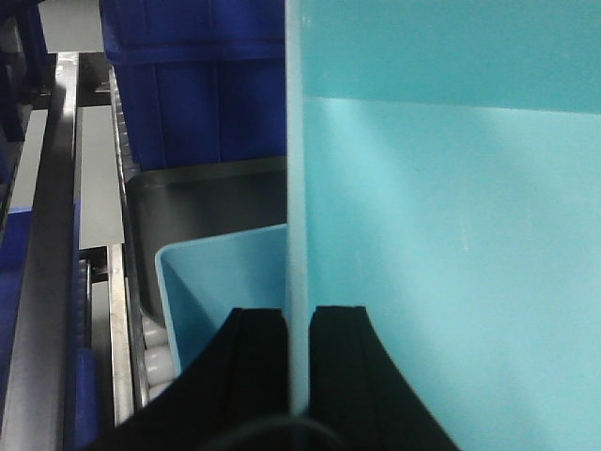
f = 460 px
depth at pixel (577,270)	214 mm
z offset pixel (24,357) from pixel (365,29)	116 mm
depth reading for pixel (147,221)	548 mm
